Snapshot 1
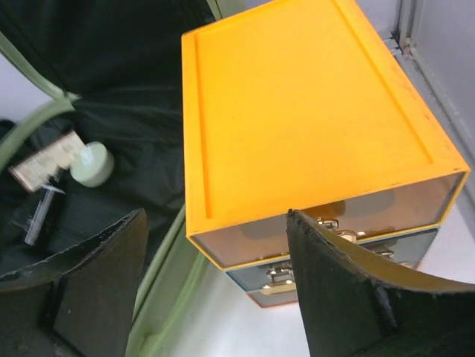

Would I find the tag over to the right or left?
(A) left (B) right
(A)

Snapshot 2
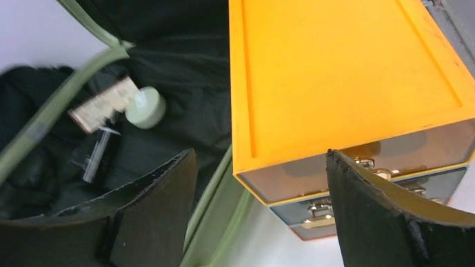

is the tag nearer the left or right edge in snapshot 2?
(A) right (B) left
(B)

